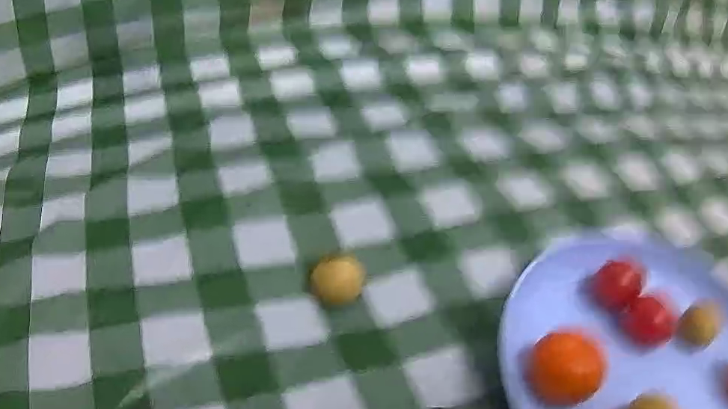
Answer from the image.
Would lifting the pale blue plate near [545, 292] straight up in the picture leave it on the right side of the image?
yes

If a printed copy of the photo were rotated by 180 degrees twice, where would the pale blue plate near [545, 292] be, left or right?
right

